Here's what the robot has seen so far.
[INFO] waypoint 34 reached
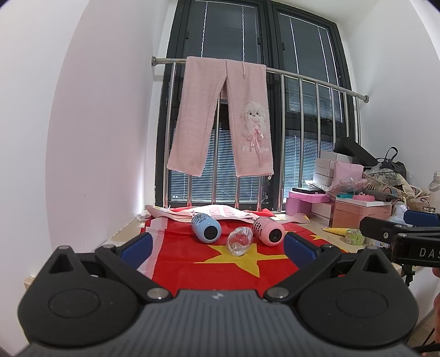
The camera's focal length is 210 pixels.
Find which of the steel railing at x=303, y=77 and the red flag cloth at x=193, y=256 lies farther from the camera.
steel railing

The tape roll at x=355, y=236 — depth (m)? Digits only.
0.574

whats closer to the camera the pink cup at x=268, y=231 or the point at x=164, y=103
pink cup at x=268, y=231

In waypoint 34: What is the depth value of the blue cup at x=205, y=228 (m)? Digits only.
0.612

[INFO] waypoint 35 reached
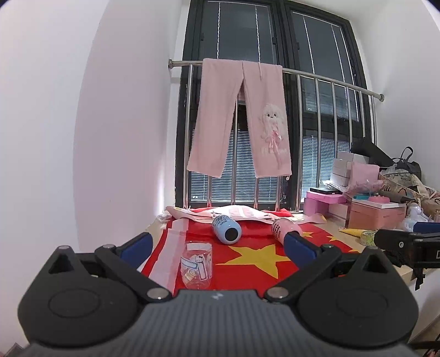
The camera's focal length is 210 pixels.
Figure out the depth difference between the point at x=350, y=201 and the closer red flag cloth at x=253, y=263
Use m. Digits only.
0.362

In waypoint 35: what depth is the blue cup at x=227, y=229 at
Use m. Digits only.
0.636

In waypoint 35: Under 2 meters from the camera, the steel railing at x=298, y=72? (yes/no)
Yes

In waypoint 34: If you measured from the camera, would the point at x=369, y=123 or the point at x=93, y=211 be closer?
point at x=93, y=211

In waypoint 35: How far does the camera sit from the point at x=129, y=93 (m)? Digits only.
0.543

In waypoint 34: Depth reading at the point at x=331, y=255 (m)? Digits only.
0.083

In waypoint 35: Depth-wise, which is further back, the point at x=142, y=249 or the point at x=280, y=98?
point at x=280, y=98

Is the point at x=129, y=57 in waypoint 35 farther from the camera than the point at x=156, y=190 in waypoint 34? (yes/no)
No

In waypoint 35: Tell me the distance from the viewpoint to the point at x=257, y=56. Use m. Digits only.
1.192

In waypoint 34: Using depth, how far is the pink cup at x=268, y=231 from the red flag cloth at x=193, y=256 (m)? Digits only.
0.235

